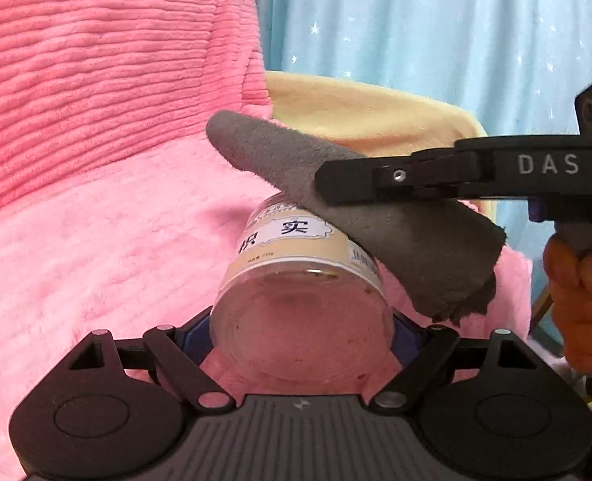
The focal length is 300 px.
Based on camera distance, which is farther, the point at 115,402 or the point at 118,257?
the point at 118,257

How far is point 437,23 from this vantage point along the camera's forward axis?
0.44m

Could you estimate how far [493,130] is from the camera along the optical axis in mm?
481

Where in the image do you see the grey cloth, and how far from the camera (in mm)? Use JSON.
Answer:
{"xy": [403, 237], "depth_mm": 120}

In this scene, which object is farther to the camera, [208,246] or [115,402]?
[208,246]

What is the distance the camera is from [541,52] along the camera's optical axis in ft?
1.22

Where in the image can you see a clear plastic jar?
[303, 301]

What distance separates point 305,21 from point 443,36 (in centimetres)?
28.9

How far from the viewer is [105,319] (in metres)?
0.18

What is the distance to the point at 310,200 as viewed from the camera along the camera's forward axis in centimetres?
14.2

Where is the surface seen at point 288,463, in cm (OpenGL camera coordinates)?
(-0.2, -3.8, -4.4)

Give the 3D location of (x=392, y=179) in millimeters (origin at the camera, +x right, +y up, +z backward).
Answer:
(37, 24, -114)

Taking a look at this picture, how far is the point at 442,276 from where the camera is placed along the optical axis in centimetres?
11.6

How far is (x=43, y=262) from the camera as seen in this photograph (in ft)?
0.69

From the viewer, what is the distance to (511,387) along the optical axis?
55mm

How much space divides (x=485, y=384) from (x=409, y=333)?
0.156 feet

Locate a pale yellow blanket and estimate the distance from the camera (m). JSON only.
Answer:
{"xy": [363, 108], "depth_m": 0.506}

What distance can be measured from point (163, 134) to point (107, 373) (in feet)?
1.62

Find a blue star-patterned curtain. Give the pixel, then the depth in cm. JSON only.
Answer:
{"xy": [443, 35], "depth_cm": 45.1}

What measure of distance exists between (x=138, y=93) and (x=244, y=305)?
44.5 centimetres

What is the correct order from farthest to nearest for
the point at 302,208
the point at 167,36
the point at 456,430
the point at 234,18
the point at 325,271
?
the point at 234,18, the point at 167,36, the point at 302,208, the point at 325,271, the point at 456,430
